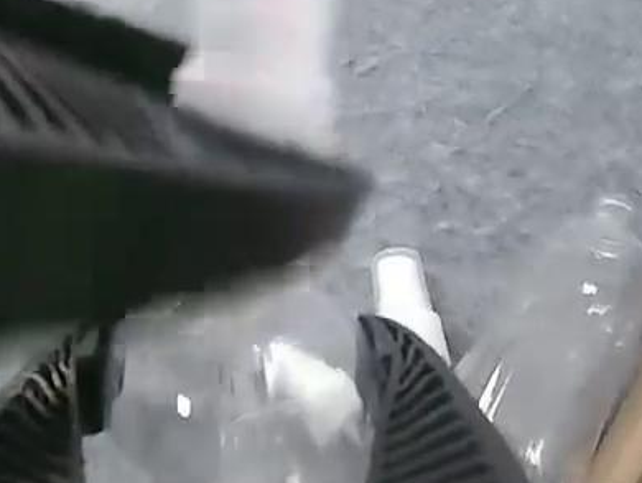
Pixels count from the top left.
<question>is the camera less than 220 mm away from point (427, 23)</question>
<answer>no</answer>
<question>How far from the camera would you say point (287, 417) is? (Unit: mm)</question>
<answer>The depth is 205 mm.</answer>
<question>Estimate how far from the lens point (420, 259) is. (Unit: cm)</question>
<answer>I'd estimate 25.5 cm.</answer>
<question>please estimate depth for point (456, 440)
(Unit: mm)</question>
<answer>Approximately 97 mm.</answer>
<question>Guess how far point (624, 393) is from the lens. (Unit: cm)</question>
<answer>23.4 cm.</answer>
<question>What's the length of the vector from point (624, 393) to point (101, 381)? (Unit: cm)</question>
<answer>Roughly 17.5 cm.</answer>
